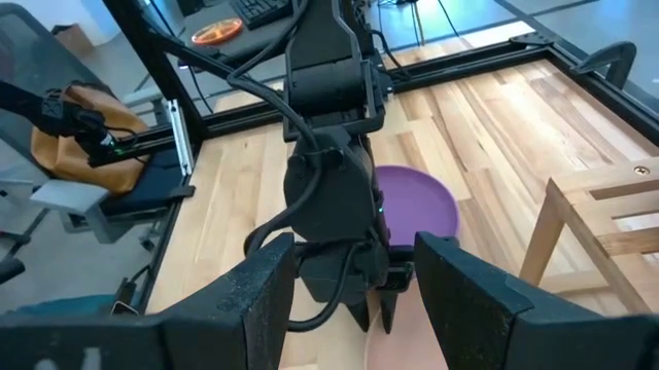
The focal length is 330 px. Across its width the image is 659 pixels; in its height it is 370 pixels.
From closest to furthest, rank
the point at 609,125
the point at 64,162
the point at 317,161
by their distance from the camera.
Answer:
the point at 317,161
the point at 609,125
the point at 64,162

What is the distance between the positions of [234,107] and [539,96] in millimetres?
629

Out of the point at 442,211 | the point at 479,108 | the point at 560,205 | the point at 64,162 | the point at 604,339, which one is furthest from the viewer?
the point at 64,162

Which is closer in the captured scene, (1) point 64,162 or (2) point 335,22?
(2) point 335,22

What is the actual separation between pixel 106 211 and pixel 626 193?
128.8 cm

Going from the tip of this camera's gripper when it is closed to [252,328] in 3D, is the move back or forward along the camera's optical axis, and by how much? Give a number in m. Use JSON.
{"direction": "back", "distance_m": 0.046}

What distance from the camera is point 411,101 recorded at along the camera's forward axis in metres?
0.66

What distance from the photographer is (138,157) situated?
76.2 centimetres

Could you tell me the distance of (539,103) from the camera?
0.56 metres

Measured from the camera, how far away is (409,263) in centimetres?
30.5

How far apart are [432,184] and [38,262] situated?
2185 mm

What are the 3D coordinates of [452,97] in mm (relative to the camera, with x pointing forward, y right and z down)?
(635, 240, -175)

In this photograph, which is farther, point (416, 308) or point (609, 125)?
point (609, 125)

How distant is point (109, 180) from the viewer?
1082 mm

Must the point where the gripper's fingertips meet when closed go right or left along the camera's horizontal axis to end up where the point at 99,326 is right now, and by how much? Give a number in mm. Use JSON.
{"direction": "left", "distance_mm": 34}

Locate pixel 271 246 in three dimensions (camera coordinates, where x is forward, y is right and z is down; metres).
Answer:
(0.093, -0.016, 0.016)

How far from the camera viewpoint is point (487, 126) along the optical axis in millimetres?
555

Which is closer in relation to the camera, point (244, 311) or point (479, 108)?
point (244, 311)

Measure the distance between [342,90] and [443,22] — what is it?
0.96 metres

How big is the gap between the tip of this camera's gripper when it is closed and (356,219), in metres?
0.12

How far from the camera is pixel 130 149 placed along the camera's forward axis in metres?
0.76

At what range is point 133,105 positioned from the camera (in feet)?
4.55

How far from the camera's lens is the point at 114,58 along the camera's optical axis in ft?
11.96

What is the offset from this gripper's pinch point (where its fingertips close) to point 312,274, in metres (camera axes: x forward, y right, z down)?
(0.148, -0.022, 0.048)

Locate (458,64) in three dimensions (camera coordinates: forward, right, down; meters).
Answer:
(0.699, 0.278, -0.263)

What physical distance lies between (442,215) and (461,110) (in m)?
0.26

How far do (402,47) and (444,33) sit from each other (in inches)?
7.66
